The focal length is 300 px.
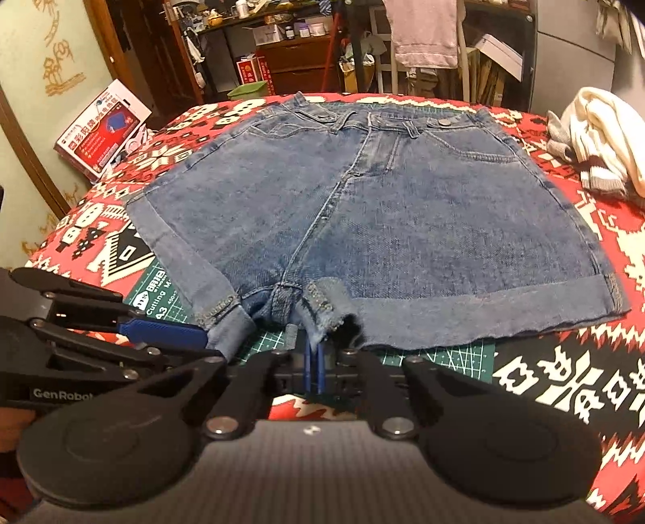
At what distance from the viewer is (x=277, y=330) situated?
195 mm

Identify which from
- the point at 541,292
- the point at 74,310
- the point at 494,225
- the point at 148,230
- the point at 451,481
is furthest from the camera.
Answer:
the point at 148,230

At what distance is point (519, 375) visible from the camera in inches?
5.74

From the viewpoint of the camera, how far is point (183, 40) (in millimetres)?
1499

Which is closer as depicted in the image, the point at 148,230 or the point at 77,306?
the point at 77,306

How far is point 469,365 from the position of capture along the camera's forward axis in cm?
15.8

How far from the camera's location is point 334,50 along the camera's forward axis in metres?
1.42

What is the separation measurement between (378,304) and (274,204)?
0.483ft

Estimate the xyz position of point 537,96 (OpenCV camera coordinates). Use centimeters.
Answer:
(117.2, -87.1, 102.9)

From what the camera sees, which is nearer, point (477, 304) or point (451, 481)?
point (451, 481)

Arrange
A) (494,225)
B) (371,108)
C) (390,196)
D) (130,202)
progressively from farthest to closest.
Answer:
1. (371,108)
2. (130,202)
3. (390,196)
4. (494,225)

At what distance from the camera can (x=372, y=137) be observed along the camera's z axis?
322 mm

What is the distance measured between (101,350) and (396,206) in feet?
0.76

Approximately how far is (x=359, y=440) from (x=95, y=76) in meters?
2.00

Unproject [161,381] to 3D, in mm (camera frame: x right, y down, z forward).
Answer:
(-43, 33, 73)

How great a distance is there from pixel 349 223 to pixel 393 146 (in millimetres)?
132

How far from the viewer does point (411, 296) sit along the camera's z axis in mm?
190

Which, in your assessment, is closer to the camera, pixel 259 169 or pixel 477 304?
pixel 477 304

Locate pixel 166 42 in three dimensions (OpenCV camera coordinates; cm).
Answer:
(-112.5, -173.8, 165.2)

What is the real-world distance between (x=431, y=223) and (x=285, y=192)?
5.59 inches

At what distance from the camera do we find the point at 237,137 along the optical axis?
1.288 feet

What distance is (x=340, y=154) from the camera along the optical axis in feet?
1.04

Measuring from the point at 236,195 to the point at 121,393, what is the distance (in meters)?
0.27
